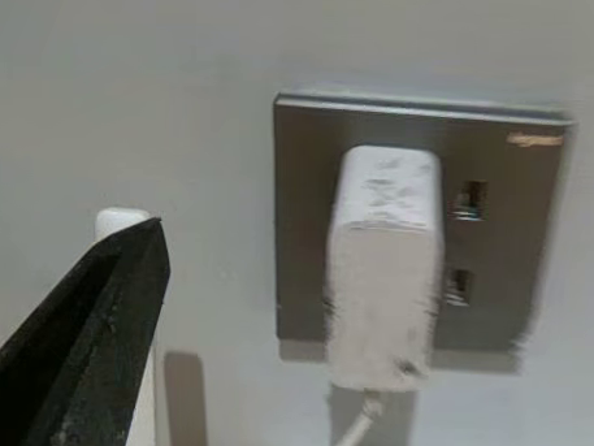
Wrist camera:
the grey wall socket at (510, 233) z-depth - 0.27 metres
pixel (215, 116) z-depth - 0.27 metres
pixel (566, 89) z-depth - 0.25 metres
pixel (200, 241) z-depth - 0.29 metres
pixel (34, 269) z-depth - 0.30 metres
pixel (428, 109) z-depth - 0.26 metres
